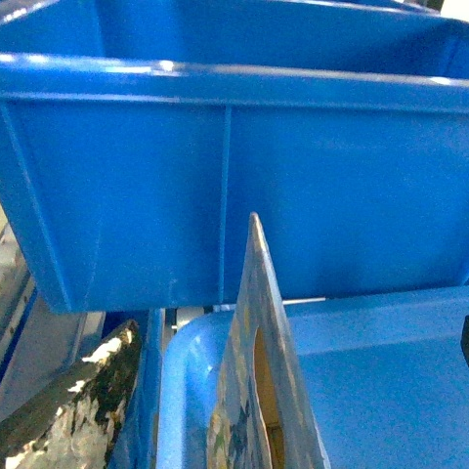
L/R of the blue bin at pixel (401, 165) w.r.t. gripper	Right
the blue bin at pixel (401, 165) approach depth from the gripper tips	15 centimetres
